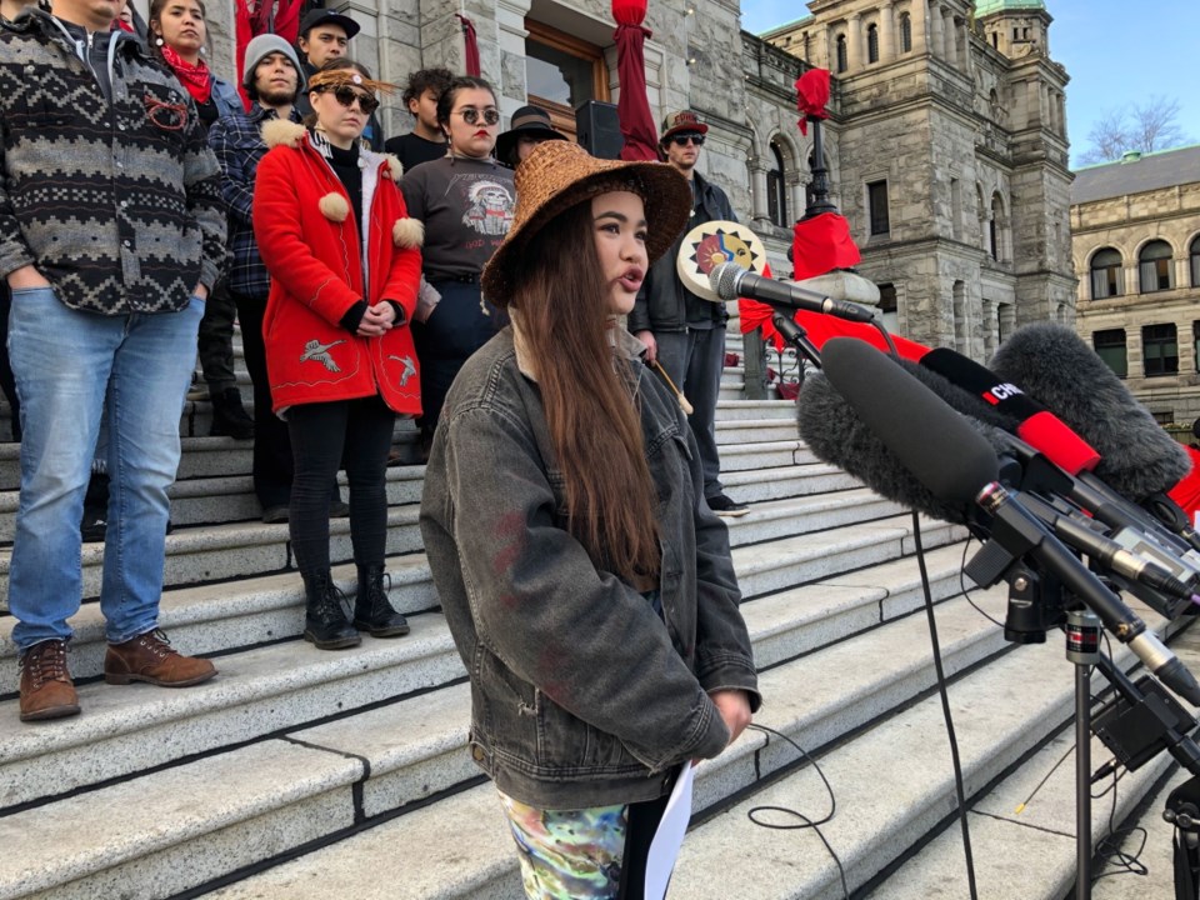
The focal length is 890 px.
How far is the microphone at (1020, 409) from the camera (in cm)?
186.6
